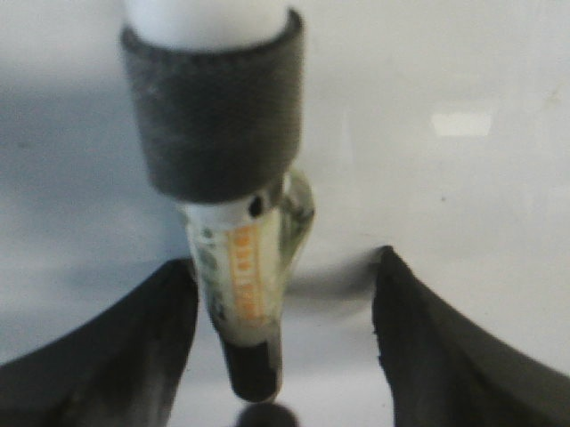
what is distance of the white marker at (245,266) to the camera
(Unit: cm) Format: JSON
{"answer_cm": 7.5}

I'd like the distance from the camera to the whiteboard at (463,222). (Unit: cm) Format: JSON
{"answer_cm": 11.3}

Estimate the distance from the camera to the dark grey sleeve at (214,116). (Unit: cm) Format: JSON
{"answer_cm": 5.5}

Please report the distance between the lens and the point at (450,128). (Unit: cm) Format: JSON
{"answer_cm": 9.1}

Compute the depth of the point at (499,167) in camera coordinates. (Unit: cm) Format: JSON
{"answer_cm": 9.9}

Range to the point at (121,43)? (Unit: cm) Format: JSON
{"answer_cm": 6.3}

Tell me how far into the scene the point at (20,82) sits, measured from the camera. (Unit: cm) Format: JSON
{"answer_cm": 8.2}

